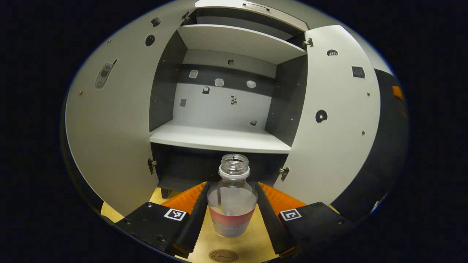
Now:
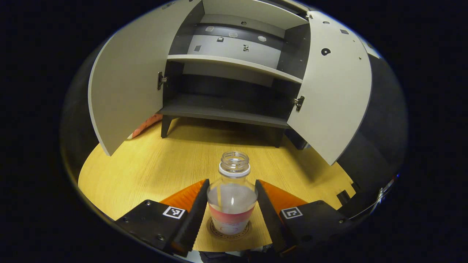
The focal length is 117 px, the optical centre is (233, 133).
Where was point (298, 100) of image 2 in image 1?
[284, 170]
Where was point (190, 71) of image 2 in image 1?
hidden
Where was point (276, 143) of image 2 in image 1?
hidden
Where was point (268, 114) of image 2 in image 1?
[256, 178]
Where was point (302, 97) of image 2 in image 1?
[287, 168]
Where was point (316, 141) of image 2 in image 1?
hidden
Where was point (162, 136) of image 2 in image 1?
[163, 197]
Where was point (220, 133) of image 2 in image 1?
hidden
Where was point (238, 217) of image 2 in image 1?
on the gripper
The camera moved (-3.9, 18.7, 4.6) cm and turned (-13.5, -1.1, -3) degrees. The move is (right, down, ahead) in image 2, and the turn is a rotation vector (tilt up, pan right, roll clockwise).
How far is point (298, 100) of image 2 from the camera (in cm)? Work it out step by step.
Match in image 1: (284, 170)
Lens distortion: too large to triangulate
Depth by eye ≈ 31.3 cm
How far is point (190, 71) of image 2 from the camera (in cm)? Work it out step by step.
Match in image 1: hidden, so can't triangulate
Depth by eye ≈ 45.6 cm
